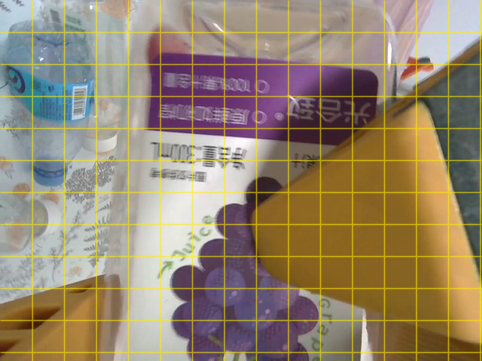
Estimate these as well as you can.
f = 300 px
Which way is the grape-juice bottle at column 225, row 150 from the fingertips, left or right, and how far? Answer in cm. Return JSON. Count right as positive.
{"right_cm": -0.4}

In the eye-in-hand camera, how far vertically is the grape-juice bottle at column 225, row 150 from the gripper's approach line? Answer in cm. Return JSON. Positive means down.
{"down_cm": -4.9}

